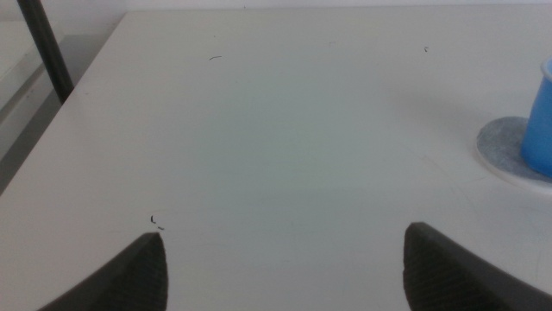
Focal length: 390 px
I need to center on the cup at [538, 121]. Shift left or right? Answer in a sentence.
I'd say right.
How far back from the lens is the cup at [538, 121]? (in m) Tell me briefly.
Looks like 0.285 metres.
